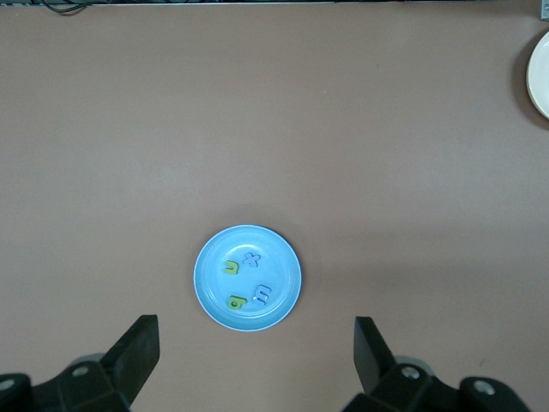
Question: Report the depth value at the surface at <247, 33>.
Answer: 626 millimetres

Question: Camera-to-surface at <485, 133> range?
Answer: 625 millimetres

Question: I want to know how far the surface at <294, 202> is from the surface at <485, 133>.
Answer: 385 millimetres

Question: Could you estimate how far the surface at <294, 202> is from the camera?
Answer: 633 millimetres

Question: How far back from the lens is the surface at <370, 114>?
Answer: 627 millimetres

